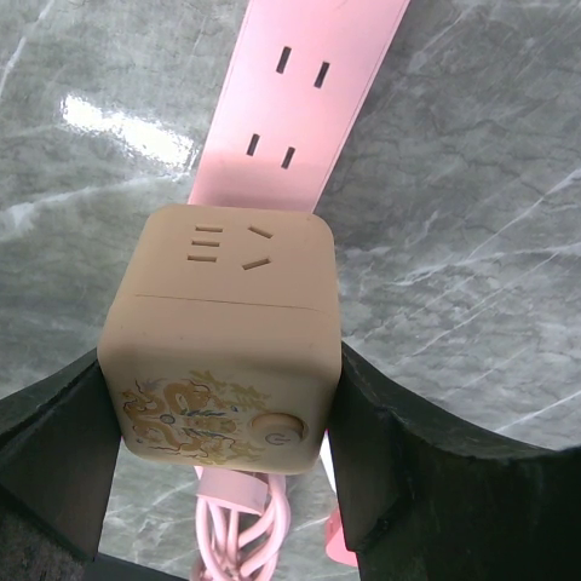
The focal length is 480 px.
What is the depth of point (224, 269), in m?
0.119
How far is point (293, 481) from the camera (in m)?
0.293
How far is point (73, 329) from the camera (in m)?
0.247
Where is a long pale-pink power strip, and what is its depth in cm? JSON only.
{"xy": [306, 61], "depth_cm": 14.5}
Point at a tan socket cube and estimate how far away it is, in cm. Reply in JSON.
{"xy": [220, 341], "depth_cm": 10.4}
